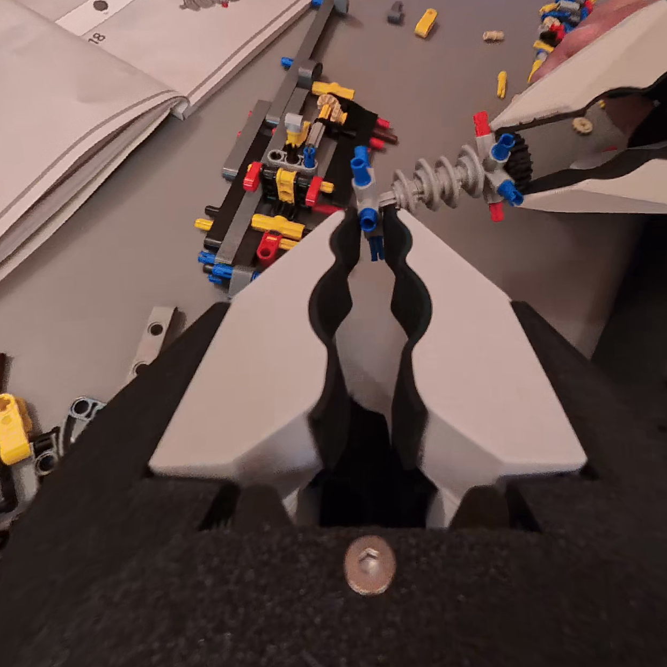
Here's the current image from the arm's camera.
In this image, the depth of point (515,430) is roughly 7.0 cm.
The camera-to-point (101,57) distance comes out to 21.5 cm.
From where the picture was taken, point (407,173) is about 22.5 cm away.
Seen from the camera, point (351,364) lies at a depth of 19.1 cm.
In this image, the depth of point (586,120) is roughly 24.8 cm.
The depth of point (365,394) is 18.7 cm.
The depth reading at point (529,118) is 12.9 cm.
